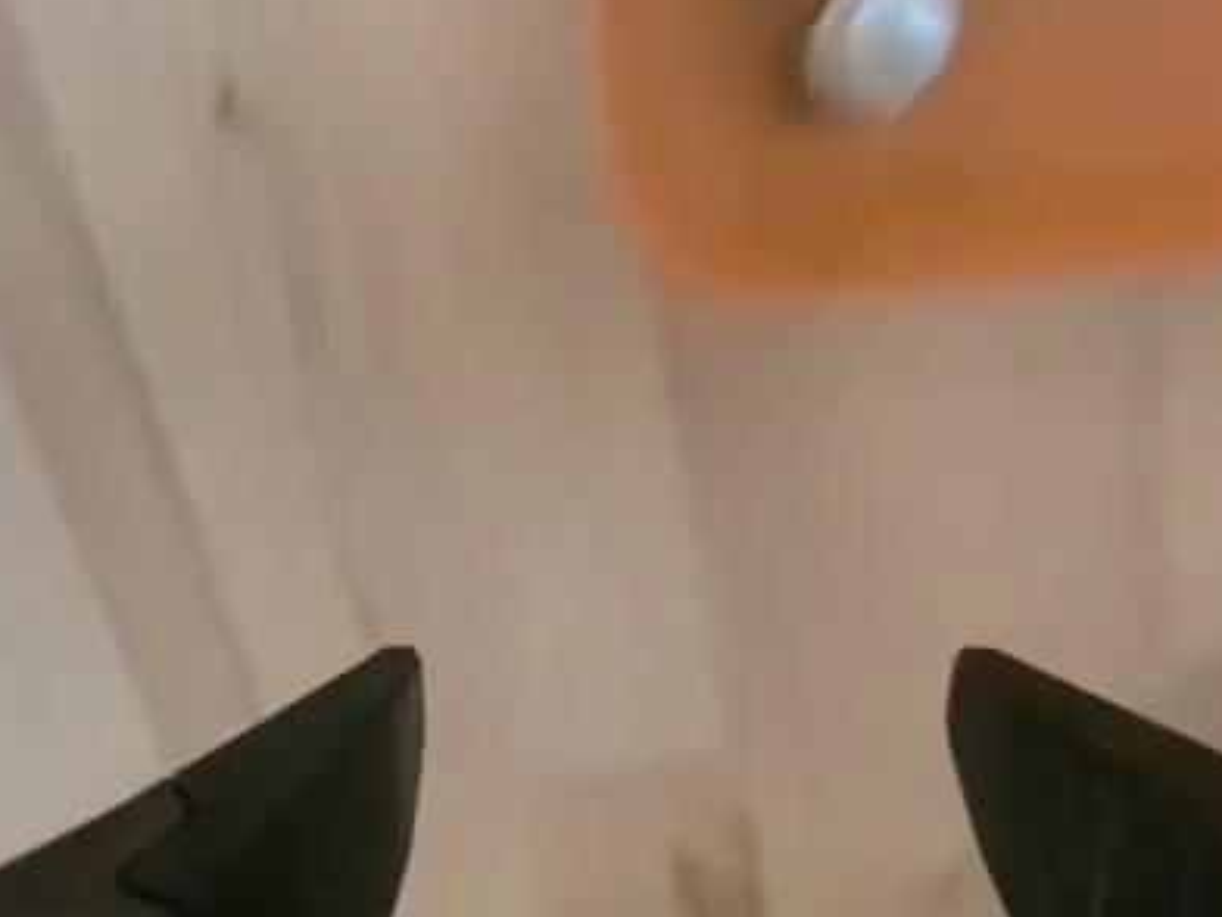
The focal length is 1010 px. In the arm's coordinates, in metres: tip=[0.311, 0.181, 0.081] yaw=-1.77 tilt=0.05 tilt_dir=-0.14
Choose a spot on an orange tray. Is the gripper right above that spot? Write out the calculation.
Orange tray: pixel (1170, 116)
Going straight down, the gripper lands at: (670, 494)
Gap right in the picture: about 0.087 m
Gap up in the picture: about 0.068 m
Picture right, in the arm's axes = (cos(yaw), sin(yaw)) = (cos(-1.77), sin(-1.77)) = (-0.198, -0.980)
Picture up, in the arm's axes = (-sin(yaw), cos(yaw)) = (0.980, -0.198)
Move = gap right * picture right + gap up * picture up = 0.087 * (-0.198, -0.980) + 0.068 * (0.980, -0.198) = (0.049, -0.099) m
Goal = tip + move = (0.311, 0.181) + (0.049, -0.099) = (0.360, 0.082) m
Length of the move = sqrt(0.049^2 + (-0.099)^2) = 0.110 m
Lined up (within 0.02 m)? 0.110 >= 0.02, so no
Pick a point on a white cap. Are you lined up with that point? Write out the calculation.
White cap: pixel (886, 26)
Going straight down, the gripper lands at: (670, 494)
Gap right in the picture: about 0.027 m
Gap up in the picture: about 0.076 m
Picture right, in the arm's axes = (cos(yaw), sin(yaw)) = (cos(-1.77), sin(-1.77)) = (-0.198, -0.980)
Picture up, in the arm's axes = (-sin(yaw), cos(yaw)) = (0.980, -0.198)
Move = gap right * picture right + gap up * picture up = 0.027 * (-0.198, -0.980) + 0.076 * (0.980, -0.198) = (0.069, -0.042) m
Goal = tip + move = (0.311, 0.181) + (0.069, -0.042) = (0.380, 0.139) m
Length of the move = sqrt(0.069^2 + (-0.042)^2) = 0.081 m
Lined up (within 0.02 m)? 0.081 >= 0.02, so no
